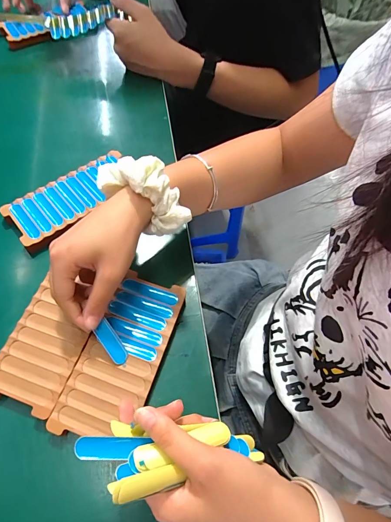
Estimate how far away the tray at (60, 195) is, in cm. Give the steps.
Edge pixels: (1, 215), (120, 155)
True size ≈ 17.0 cm
Size in the image = √((120 - 1)² + (215 - 155)²) = 133 px
Focal length ≈ 310 px
Distance from the camera = focal length × true size / size in the image = 310 × 17.0 / 133 = 39.6 cm
